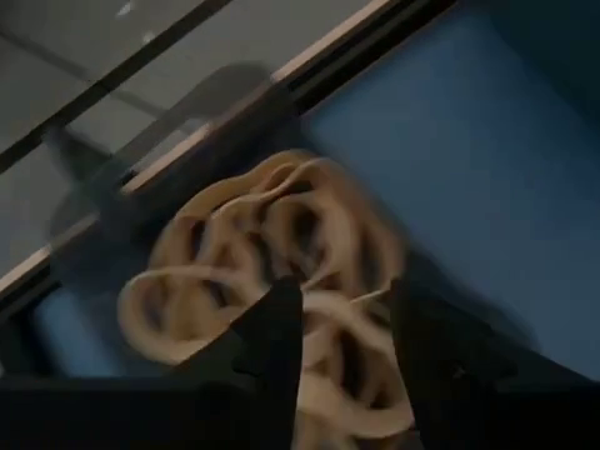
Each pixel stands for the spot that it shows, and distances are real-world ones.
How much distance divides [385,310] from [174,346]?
0.108m

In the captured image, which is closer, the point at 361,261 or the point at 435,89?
the point at 361,261

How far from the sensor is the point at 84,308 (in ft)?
0.871

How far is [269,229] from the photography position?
0.225 meters

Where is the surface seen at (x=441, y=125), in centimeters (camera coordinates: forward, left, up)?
(25.7, -9.1, 6.4)

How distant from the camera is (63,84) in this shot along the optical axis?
148.6 centimetres

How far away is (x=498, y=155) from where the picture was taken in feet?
0.804

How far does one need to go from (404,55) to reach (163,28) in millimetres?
1439

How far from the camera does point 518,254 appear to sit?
228 mm

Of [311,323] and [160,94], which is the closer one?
[311,323]

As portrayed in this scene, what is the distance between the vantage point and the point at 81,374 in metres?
0.256

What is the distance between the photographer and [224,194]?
0.240 meters

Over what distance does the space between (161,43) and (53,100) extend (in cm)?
44.5

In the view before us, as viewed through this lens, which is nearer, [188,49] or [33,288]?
[33,288]

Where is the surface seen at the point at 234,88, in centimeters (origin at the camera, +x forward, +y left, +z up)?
(23.2, 3.7, 7.8)

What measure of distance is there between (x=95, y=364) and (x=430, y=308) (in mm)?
243

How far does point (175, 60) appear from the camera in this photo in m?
1.414
